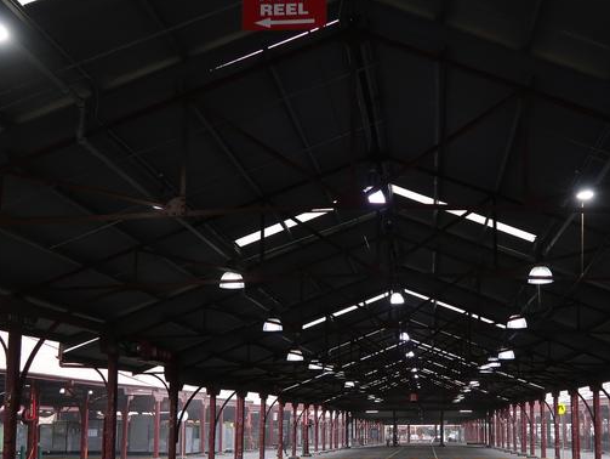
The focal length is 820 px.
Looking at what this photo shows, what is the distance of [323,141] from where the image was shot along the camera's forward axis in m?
19.7

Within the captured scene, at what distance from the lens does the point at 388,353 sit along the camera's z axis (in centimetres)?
5391

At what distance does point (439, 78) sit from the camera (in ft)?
55.3

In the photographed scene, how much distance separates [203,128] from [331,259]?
1303 centimetres

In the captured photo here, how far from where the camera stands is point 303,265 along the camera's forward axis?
28.2 m

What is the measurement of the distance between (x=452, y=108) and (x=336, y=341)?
29.1 meters

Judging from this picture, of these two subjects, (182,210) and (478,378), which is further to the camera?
(478,378)

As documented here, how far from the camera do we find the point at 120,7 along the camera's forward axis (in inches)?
507

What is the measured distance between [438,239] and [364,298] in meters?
7.28

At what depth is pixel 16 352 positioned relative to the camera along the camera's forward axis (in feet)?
74.6

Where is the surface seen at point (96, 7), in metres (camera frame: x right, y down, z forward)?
(-3.21, -3.40, 12.63)

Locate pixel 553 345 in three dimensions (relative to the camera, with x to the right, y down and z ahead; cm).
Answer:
(1240, 578, 4107)

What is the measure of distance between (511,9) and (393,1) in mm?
2141

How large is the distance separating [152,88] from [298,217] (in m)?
9.38

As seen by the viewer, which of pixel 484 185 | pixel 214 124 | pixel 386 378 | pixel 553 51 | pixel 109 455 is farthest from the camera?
pixel 386 378

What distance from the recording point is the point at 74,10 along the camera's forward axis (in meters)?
12.5

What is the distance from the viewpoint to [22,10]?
12093 mm

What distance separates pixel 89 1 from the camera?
12436mm

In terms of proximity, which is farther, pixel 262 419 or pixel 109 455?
pixel 262 419

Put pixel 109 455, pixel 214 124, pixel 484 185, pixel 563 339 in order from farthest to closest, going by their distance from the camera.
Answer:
pixel 563 339, pixel 109 455, pixel 484 185, pixel 214 124

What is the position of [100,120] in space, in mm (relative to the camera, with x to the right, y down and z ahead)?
(-3892, -2060, 15564)

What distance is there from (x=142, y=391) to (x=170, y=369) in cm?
3011

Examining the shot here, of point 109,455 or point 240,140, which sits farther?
point 109,455
